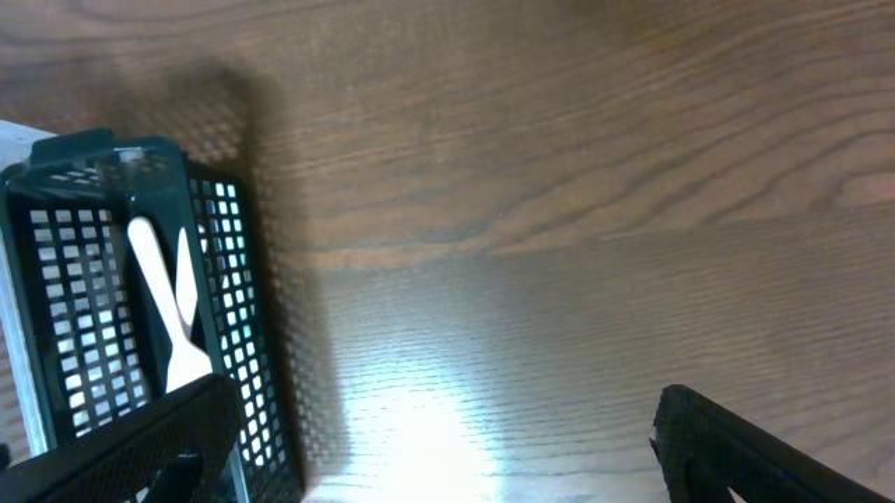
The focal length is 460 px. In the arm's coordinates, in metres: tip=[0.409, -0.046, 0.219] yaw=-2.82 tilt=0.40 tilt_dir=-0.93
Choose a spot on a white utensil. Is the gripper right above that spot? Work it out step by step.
White utensil: pixel (190, 363)
Spot straight below the gripper: (487, 284)
Offset right in the picture ≈ -0.220 m
Offset up in the picture ≈ -0.063 m
Picture right, in the arm's axes = (cos(yaw), sin(yaw)) = (cos(-2.82), sin(-2.82)) = (-0.949, -0.316)
Picture up, in the arm's axes = (-sin(yaw), cos(yaw)) = (0.316, -0.949)
Move = offset right × picture right + offset up × picture up = -0.220 × (-0.949, -0.316) + (-0.063) × (0.316, -0.949) = (0.189, 0.129) m
Goal = tip + move = (0.409, -0.046) + (0.189, 0.129) = (0.598, 0.083) m
Length of the move = √(0.189² + 0.129²) = 0.229 m
Lined up (within 0.02 m)? 0.229 ≥ 0.02, so no
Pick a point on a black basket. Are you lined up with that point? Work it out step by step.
Black basket: pixel (94, 180)
Spot straight below the gripper: (487, 284)
Offset right in the picture ≈ -0.261 m
Offset up in the picture ≈ 0.070 m
Picture right, in the arm's axes = (cos(yaw), sin(yaw)) = (cos(-2.82), sin(-2.82)) = (-0.949, -0.316)
Picture up, in the arm's axes = (-sin(yaw), cos(yaw)) = (0.316, -0.949)
Move = offset right × picture right + offset up × picture up = -0.261 × (-0.949, -0.316) + 0.070 × (0.316, -0.949) = (0.270, 0.016) m
Goal = tip + move = (0.409, -0.046) + (0.270, 0.016) = (0.679, -0.030) m
Length of the move = √(0.270² + 0.016²) = 0.270 m
Lined up (within 0.02 m)? 0.270 ≥ 0.02, so no
